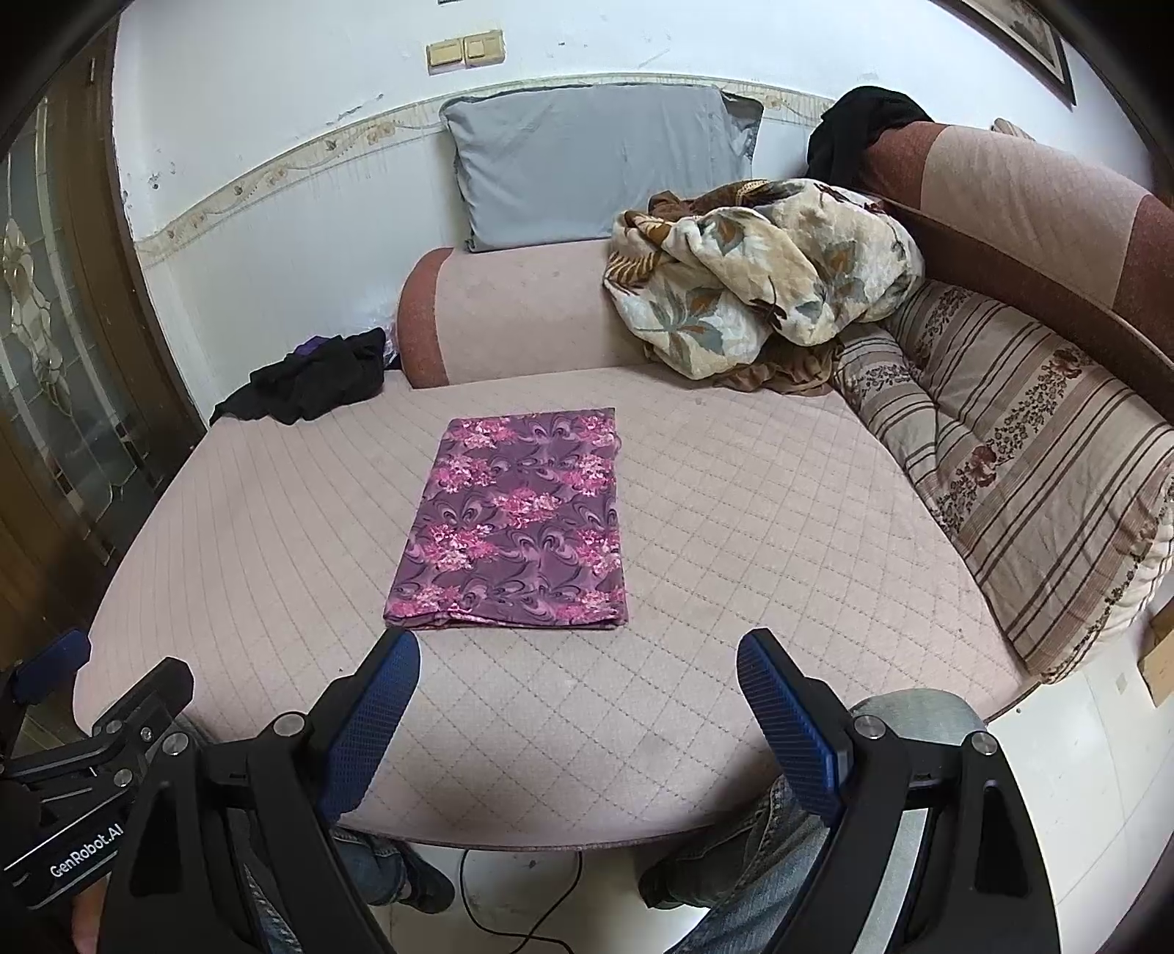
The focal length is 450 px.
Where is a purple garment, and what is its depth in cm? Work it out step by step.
Pixel: (515, 531)
Edge pixels: (412, 527), (616, 517)
Apparent size = √((616 − 412)² + (527 − 517)²) = 204 px
Real size ≈ 21.8 cm
Distance from the camera = focal length × real size / apparent size = 450 × 21.8 / 204 = 48.1 cm
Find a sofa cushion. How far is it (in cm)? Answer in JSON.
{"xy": [947, 372], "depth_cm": 49.2}
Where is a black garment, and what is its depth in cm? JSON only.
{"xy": [344, 369], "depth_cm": 72.7}
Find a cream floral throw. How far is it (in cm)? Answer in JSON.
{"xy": [735, 266], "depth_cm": 56.9}
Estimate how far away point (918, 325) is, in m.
0.57
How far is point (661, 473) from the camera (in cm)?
55.6
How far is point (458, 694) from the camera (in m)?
0.35
